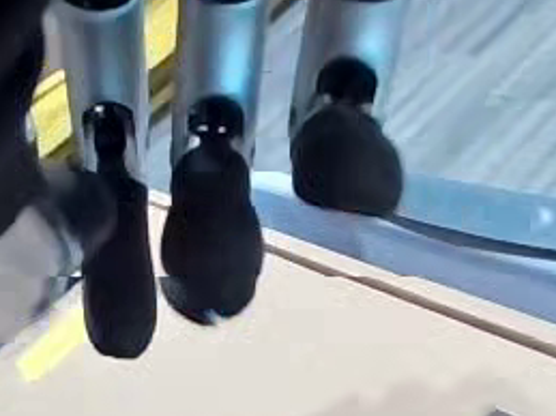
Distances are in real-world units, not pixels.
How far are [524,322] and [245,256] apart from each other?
174 mm

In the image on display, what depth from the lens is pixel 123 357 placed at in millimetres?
131

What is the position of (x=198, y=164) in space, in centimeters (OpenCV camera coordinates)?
(-1.4, -0.8, 11.7)

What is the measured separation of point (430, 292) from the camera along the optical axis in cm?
29.4

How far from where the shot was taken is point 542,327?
0.264 meters

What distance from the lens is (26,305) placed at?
103 mm

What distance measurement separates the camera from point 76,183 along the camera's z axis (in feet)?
0.339

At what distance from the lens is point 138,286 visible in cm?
11.9

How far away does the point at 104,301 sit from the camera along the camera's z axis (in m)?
0.125

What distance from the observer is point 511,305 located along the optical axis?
288 millimetres

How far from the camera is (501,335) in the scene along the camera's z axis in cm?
26.7

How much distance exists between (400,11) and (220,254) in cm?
5.2

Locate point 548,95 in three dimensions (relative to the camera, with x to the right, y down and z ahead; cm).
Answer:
(38.6, -16.8, 112.6)

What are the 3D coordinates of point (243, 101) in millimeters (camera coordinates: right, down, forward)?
(-6, -20, 126)
